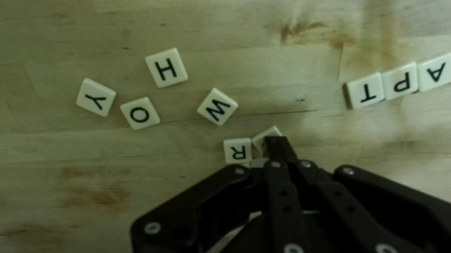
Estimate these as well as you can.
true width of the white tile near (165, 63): 1.9 centimetres
